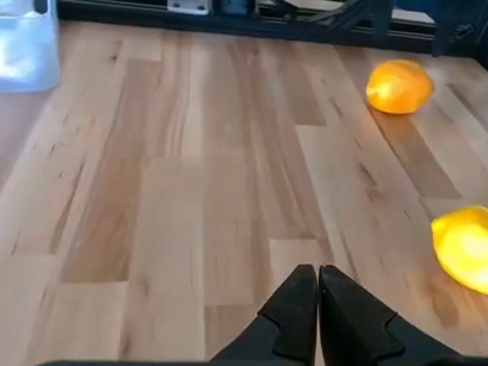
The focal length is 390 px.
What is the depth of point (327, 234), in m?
0.28
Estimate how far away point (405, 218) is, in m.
0.30
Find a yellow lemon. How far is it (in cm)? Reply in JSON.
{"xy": [485, 249], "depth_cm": 23.9}
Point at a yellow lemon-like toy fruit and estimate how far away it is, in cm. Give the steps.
Pixel: (399, 87)
Edge pixels: (366, 87), (433, 87)
Apparent size = 433 − 366 = 67 px
Actual size ≈ 7.0 cm
Distance = focal length × actual size / apparent size = 390 × 7.0 / 67 = 40.7 cm
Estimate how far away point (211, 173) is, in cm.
30.5
